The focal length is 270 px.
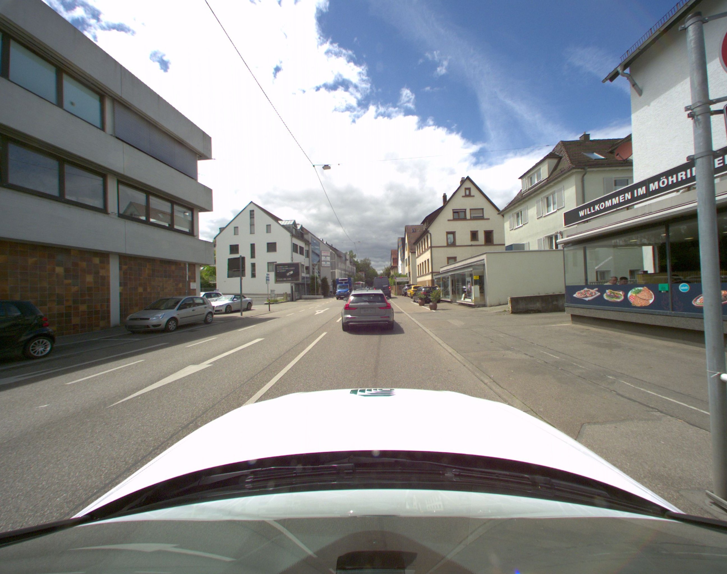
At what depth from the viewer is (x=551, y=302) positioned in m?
12.6

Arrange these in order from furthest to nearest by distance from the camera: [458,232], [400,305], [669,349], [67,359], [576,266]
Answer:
[458,232] → [400,305] → [576,266] → [67,359] → [669,349]

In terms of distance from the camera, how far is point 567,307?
9057 millimetres

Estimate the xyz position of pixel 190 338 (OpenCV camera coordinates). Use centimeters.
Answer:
(-613, 181, 933)

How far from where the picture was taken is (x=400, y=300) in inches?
1186

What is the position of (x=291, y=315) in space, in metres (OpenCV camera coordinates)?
(-4.74, 1.82, 16.72)

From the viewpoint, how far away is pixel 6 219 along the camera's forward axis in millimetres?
8781

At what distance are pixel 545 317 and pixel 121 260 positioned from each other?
19.0 m

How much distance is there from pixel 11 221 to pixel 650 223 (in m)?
18.4

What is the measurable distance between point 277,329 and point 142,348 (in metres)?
3.97

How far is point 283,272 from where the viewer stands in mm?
37965

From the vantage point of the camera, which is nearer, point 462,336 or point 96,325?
point 462,336

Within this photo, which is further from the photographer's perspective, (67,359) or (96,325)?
(96,325)

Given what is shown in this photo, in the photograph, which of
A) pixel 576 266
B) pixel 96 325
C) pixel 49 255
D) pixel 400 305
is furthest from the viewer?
pixel 400 305

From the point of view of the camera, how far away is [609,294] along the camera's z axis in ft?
24.4

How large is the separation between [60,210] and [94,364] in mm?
7995

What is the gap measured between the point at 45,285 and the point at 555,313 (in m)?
20.4

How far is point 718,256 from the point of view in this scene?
8.30 m

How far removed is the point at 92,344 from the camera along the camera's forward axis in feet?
28.9

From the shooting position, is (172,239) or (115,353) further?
(172,239)

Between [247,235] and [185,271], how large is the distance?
3067cm

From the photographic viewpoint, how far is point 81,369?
5.84 m

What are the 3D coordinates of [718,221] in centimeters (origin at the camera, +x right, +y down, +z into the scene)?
(779, -140, 605)
